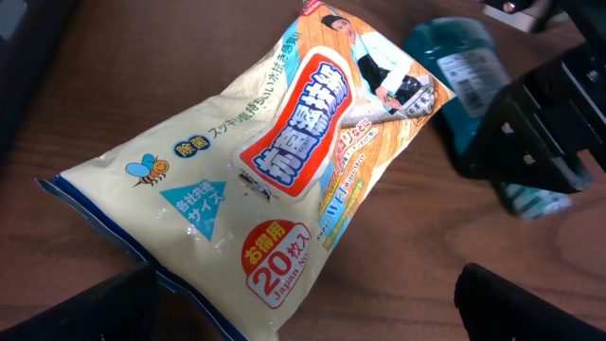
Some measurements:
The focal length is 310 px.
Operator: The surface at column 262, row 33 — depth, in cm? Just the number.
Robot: 24.5
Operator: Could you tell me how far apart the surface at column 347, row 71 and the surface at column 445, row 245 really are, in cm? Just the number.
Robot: 13.4
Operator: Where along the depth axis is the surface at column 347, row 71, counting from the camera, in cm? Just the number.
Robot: 19.5
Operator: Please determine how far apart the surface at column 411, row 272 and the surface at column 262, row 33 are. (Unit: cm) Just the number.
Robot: 20.8
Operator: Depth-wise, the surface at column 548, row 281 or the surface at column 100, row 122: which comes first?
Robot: surface at column 100, row 122
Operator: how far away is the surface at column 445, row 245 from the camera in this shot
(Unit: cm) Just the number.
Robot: 21.0
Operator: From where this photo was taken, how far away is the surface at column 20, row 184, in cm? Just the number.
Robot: 16.5
